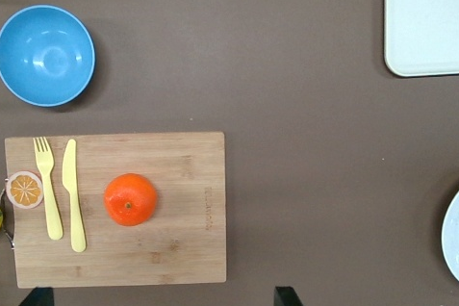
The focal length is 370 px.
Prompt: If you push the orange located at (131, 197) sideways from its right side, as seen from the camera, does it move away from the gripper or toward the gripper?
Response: away from the gripper

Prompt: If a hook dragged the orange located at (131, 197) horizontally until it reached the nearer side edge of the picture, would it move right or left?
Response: left

